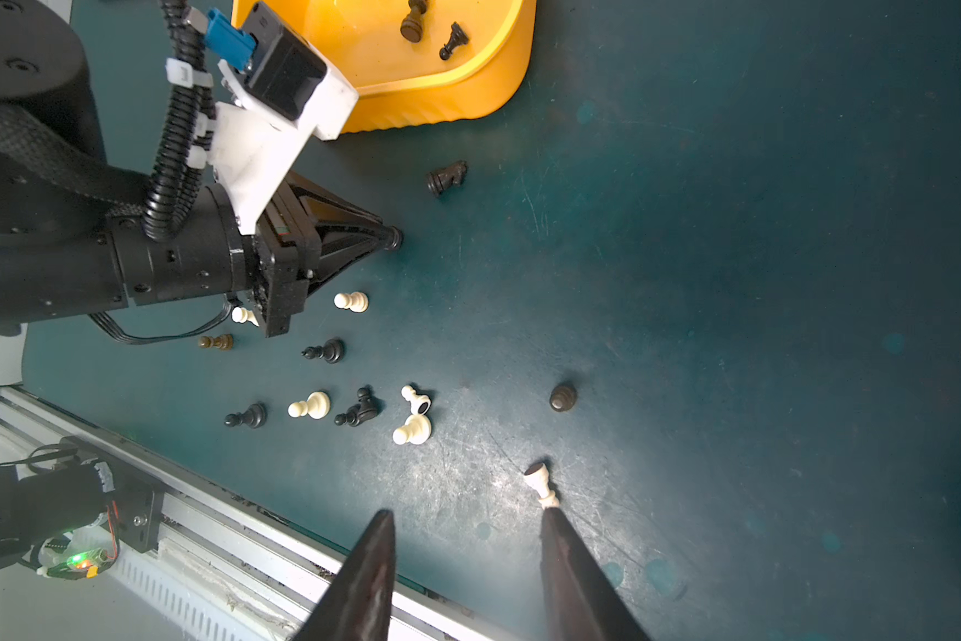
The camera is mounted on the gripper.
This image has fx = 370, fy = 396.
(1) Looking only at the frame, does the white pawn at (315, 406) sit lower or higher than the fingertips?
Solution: higher
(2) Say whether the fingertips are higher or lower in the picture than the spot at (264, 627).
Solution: higher
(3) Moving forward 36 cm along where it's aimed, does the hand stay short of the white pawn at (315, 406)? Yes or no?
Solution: no
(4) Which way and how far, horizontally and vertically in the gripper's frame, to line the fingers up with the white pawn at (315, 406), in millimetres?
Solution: left 123 mm; down 114 mm
